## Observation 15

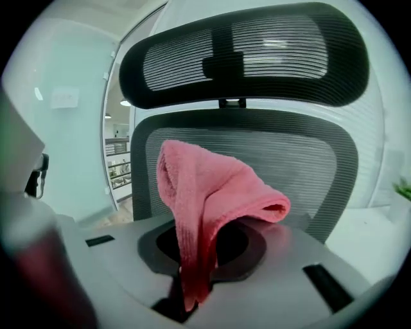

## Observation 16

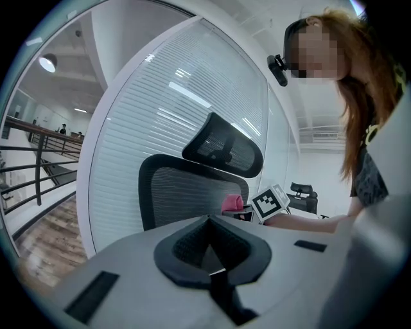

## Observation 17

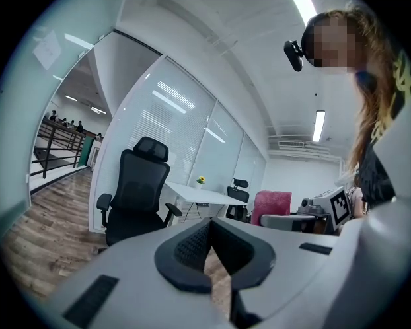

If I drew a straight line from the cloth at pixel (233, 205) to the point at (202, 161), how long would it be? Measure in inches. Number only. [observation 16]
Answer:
7.0
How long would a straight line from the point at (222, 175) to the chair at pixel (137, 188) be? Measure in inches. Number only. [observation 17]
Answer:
57.2
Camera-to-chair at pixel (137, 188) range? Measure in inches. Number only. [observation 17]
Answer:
33.1
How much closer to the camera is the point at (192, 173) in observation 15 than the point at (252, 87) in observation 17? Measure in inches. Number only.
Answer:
78.2
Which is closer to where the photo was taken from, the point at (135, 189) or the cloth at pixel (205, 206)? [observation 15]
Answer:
cloth at pixel (205, 206)
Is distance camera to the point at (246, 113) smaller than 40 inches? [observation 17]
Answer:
nope
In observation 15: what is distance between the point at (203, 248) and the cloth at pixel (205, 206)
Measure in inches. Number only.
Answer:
1.4
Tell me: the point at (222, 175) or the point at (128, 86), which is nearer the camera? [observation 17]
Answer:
point at (128, 86)
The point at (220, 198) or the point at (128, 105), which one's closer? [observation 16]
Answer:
point at (128, 105)
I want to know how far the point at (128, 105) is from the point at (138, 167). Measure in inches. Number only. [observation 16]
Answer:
9.4
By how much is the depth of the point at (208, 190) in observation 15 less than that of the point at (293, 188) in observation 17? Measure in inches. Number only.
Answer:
108.8
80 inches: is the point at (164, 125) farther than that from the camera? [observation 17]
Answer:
nope
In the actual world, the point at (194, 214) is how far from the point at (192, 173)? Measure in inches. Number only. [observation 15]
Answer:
1.2
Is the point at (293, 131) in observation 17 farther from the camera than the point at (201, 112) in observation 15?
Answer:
yep
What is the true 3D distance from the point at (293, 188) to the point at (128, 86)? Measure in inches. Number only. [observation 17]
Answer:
191.5
